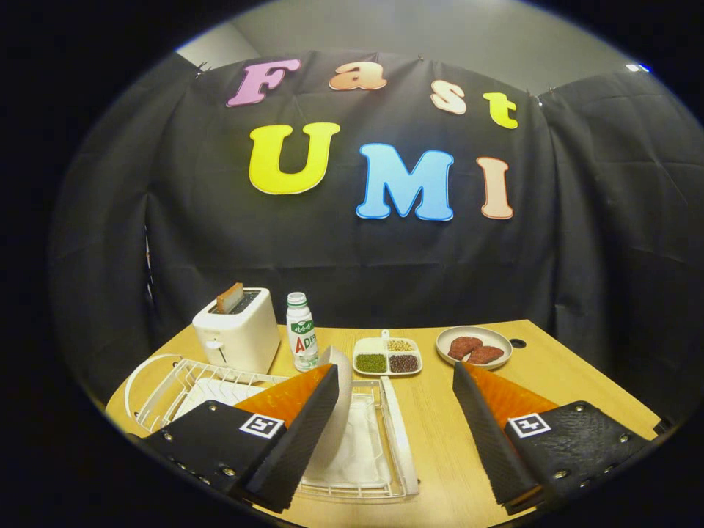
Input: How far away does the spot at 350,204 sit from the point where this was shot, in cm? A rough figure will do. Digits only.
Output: 78
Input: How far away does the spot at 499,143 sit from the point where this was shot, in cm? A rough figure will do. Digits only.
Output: 77
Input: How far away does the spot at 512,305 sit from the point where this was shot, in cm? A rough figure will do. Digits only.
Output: 82
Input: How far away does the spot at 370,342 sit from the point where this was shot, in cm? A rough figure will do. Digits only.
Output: 53
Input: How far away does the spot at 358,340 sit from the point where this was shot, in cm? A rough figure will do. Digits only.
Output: 55
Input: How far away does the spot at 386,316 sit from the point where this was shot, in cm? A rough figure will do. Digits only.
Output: 82
